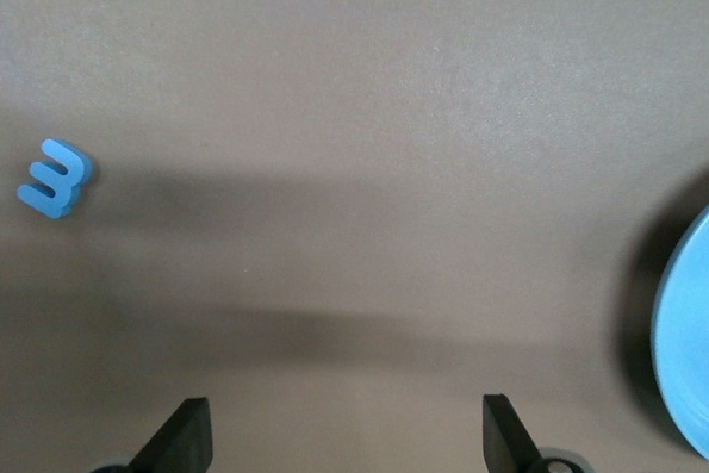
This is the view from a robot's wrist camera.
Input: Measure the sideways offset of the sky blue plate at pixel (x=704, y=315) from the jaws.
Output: Right 19.0 centimetres
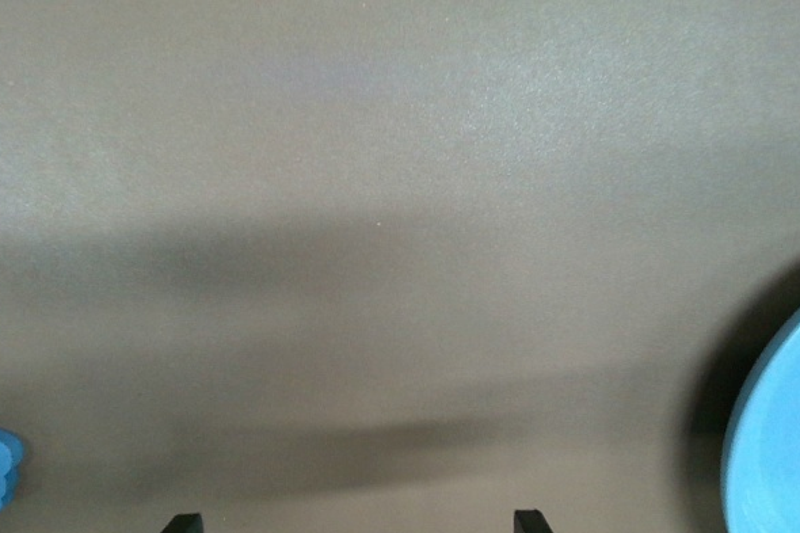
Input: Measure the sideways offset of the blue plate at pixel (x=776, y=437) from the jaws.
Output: Right 17.1 centimetres
